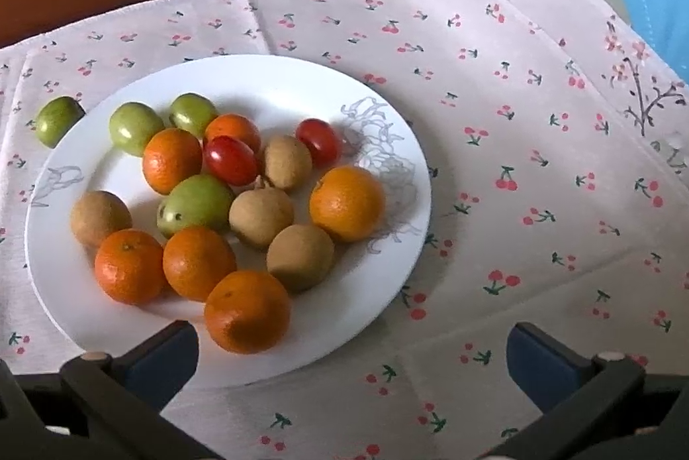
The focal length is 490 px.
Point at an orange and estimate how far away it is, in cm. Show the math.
Pixel: (249, 308)
Edges: (204, 312), (290, 312)
Apparent size = 290 - 204 = 86 px
Actual size: about 3.1 cm
Distance = focal length * actual size / apparent size = 490 * 3.1 / 86 = 17.7 cm
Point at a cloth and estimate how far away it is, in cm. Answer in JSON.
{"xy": [598, 209], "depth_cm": 24.3}
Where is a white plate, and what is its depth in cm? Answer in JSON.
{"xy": [278, 93], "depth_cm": 28.0}
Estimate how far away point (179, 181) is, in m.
0.22
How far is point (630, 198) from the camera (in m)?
0.23
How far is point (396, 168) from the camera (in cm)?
24.2
